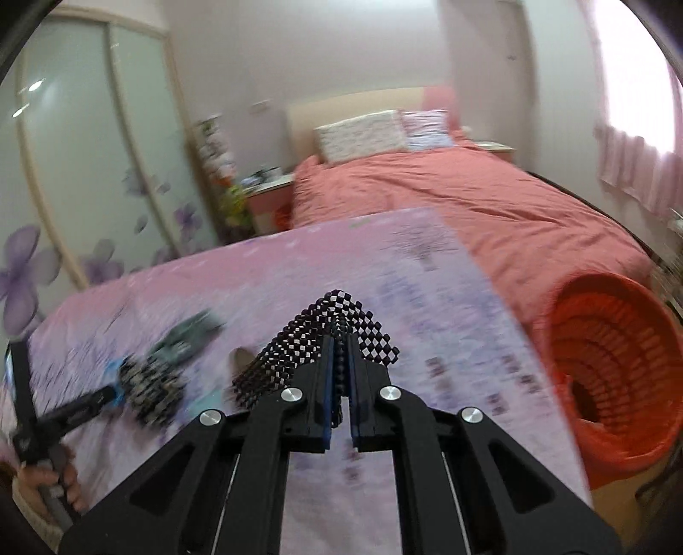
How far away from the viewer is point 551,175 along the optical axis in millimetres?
2020

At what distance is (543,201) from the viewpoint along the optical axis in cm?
92.9

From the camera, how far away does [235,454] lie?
0.062 m

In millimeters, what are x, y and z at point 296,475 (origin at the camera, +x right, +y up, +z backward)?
(-34, -150, -155)

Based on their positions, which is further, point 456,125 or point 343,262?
point 456,125

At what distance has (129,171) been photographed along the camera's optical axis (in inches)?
42.58

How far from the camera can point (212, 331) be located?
0.297 meters

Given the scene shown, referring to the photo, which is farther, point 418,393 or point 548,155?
point 548,155

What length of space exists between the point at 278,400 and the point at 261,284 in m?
0.300

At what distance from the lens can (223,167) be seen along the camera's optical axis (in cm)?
187.8

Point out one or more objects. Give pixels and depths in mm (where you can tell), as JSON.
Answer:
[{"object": "black-and-white checkered mesh cloth", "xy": [294, 337]}, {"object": "salmon quilt", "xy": [448, 197], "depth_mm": 1118}, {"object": "orange slatted basket", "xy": [614, 376]}]

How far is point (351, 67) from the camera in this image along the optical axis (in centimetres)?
168.1

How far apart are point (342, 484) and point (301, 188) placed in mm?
1608

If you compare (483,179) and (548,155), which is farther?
(548,155)

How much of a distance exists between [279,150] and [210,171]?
24.67 inches

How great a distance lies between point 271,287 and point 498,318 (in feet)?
0.921

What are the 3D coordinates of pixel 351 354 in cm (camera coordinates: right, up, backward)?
(0.4, -3.1, -10.2)

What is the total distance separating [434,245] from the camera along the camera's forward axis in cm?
35.4
